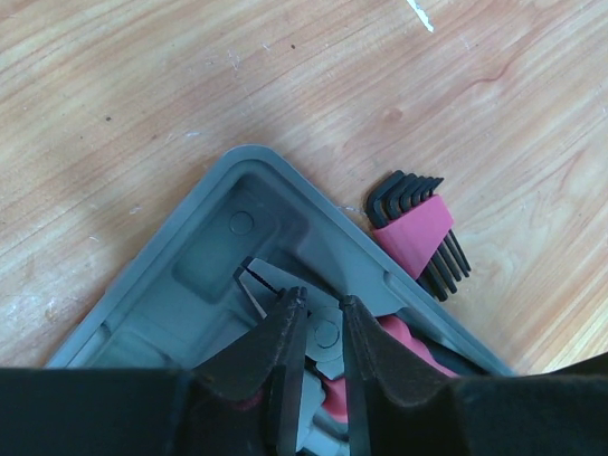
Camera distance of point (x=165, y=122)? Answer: Around 152 mm.
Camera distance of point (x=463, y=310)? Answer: Around 203 mm.
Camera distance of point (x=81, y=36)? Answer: Around 141 mm.
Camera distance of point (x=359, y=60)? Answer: Around 176 mm.
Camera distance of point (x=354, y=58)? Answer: Around 175 mm.
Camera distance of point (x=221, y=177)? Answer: Around 140 mm.
